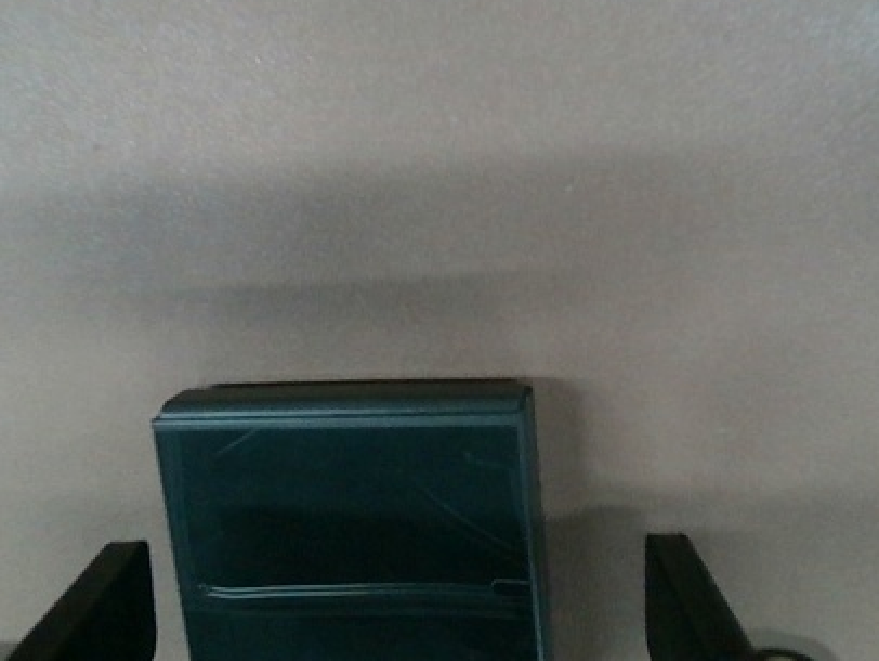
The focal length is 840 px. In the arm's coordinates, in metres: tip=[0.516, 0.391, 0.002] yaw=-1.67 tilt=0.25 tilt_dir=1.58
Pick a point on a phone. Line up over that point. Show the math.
Phone: pixel (356, 571)
Spot straight below the gripper: (400, 553)
Error right in the image ~ -0.002 m
Error up in the image ~ 0.007 m (measured parallel to the ground, though from here the point appears below the landing spot)
Image right, in the arm's axes = (cos(yaw), sin(yaw)) = (cos(-1.67), sin(-1.67)) = (-0.099, -0.995)
Image up, in the arm's axes = (-sin(yaw), cos(yaw)) = (0.995, -0.099)
Move = error right * image right + error up * image up = -0.002 * (-0.099, -0.995) + 0.007 * (0.995, -0.099) = (0.007, 0.001) m
Target = tip + move = (0.516, 0.391) + (0.007, 0.001) = (0.523, 0.392) m
Distance to move = sqrt(0.007**2 + 0.001**2) = 0.007 m
Lined up before moving (within 0.02 m)? 0.007 < 0.02, so yes
